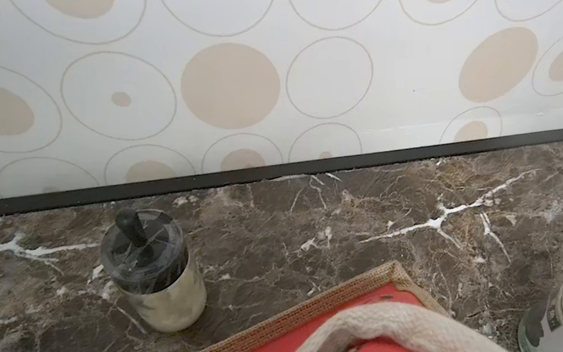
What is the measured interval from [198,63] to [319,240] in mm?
216

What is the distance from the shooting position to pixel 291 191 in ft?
1.677

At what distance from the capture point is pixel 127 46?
429 millimetres

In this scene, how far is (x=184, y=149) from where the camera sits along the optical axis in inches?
20.73

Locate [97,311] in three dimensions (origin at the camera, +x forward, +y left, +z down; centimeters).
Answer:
(42.8, 17.8, 12.8)

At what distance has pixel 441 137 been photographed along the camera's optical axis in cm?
57.5

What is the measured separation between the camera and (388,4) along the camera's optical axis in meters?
0.428

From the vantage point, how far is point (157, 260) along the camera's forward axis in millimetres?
337

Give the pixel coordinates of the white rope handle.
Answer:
(404, 318)

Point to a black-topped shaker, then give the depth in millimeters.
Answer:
(152, 273), 332 millimeters

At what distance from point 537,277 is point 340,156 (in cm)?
29.4

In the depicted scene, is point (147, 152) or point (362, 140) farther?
point (362, 140)

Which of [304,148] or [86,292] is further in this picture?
[304,148]

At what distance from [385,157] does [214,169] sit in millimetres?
230

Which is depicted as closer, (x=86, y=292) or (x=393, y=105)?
(x=86, y=292)

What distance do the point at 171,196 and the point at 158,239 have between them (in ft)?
0.546

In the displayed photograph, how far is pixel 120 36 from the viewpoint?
16.55 inches

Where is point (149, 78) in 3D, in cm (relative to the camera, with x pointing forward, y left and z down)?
(45.6, 12.8, -8.9)

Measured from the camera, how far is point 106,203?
505 millimetres
